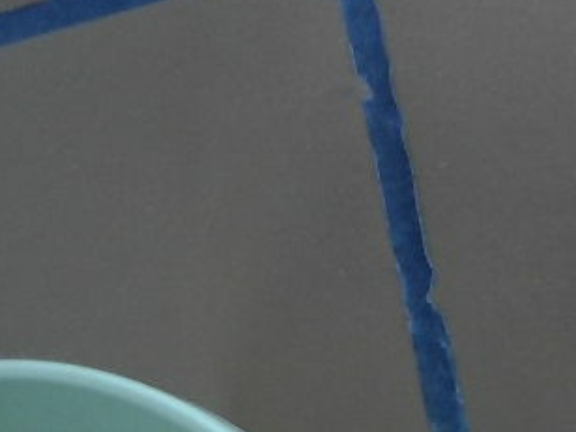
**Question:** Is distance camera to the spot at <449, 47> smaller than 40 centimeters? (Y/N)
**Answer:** Y

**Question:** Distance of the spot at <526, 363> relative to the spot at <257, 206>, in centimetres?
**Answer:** Between the spot at <257, 206> and the spot at <526, 363>, the distance is 8.4 centimeters.

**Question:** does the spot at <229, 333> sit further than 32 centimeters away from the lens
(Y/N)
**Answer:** N

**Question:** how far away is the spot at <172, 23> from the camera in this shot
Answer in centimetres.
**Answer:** The camera depth at the spot at <172, 23> is 25.1 centimeters.

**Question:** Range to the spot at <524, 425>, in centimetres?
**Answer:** The camera is separated from the spot at <524, 425> by 21.7 centimeters.

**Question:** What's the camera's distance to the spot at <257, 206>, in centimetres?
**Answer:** Along the camera's viewing axis, the spot at <257, 206> is 24.0 centimeters out.

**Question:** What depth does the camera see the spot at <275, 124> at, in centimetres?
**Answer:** Measured from the camera, the spot at <275, 124> is 24.1 centimeters away.

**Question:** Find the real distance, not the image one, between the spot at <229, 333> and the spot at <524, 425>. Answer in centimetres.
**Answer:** The spot at <229, 333> and the spot at <524, 425> sit about 8.3 centimeters from each other.

